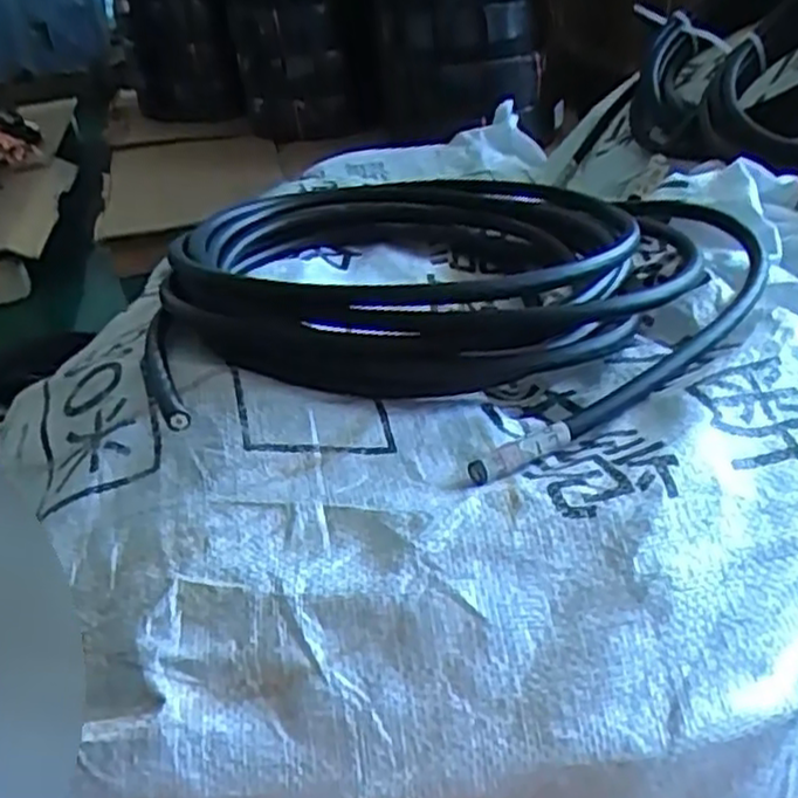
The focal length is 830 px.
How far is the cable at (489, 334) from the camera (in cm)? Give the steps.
Opposite edges: (167, 252), (742, 318)
True size ≈ 34.0 cm
Size in the image = √((742 - 167)² + (318 - 252)²) = 579 px
Depth = focal length × true size / size in the image = 830 × 34.0 / 579 = 48.7 cm
